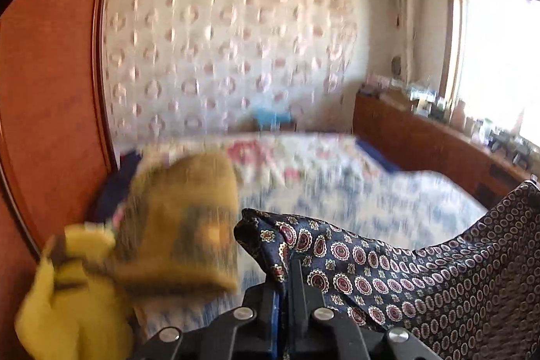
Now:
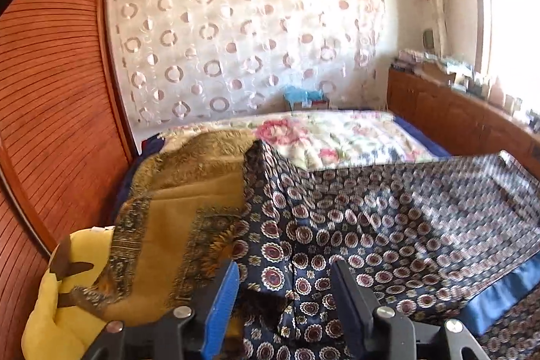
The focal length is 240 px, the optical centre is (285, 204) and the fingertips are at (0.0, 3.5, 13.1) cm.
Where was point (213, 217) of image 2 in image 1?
[197, 211]
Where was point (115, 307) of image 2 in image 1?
[125, 268]
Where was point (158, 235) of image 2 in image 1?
[156, 222]
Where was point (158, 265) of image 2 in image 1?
[156, 241]
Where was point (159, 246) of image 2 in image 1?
[157, 229]
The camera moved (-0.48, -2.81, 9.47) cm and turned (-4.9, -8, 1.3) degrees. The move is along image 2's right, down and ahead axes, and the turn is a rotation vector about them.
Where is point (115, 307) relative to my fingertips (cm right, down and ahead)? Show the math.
In image 1: (125, 268)
Lens distortion: too large to triangulate
Estimated depth ~ 14.6 cm
Right of the camera ~ -13.9 cm
Down from the camera ~ 8.4 cm
From the fingertips = (right, down, depth) - fingertips = (-13.9, 8.4, 14.6) - (0.0, 3.5, 13.1) = (-13.9, 4.9, 1.5) cm
Would the fingertips close on that exact spot? no
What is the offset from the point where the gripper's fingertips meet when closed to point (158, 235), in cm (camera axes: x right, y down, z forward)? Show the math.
In image 1: (156, 222)
Lens distortion: too large to triangulate
Estimated depth ~ 20.4 cm
Right of the camera ~ -12.0 cm
Down from the camera ~ 2.9 cm
From the fingertips = (right, down, depth) - fingertips = (-12.0, 2.9, 20.4) - (0.0, 3.5, 13.1) = (-12.0, -0.6, 7.3) cm
Would the fingertips close on that exact spot? no
